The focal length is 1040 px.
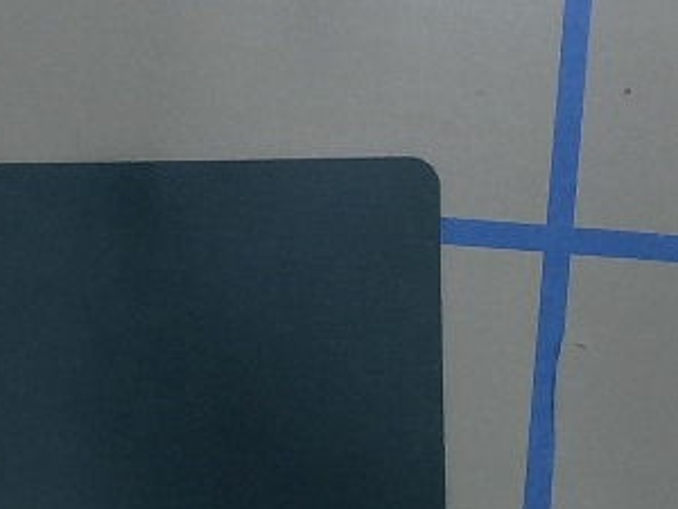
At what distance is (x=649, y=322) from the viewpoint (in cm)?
39.4

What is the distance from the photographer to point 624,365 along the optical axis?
1.294 ft

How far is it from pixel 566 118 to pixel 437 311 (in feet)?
0.282

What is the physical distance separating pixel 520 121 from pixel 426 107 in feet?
0.117

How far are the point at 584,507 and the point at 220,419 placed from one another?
0.139m

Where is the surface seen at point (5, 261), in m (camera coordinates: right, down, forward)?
(-0.123, 0.003, 0.382)

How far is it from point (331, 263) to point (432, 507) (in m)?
0.098

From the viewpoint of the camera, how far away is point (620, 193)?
0.391 metres

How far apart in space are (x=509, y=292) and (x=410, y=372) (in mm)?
47

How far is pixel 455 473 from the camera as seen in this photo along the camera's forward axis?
0.394 metres

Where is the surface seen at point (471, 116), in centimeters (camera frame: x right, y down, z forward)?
(4.9, -5.1, 38.7)

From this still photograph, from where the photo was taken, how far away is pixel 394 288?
0.388 m

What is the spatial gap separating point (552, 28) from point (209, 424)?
194mm

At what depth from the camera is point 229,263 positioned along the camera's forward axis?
0.385 m

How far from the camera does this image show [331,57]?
15.10 inches

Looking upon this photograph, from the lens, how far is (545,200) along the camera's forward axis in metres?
0.390

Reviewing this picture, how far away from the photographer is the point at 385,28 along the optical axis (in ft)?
1.260

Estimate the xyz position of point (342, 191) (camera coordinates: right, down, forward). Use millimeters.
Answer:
(1, -24, 386)
